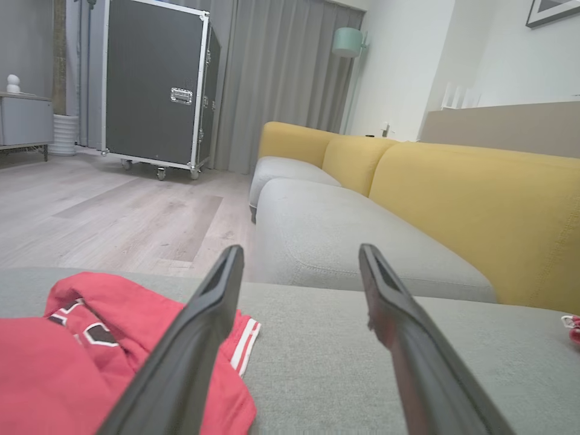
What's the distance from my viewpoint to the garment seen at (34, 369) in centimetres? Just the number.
19
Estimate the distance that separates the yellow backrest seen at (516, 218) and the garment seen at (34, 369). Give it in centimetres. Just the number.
94
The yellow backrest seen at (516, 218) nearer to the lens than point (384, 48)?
yes
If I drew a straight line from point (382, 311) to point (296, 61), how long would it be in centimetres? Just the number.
379
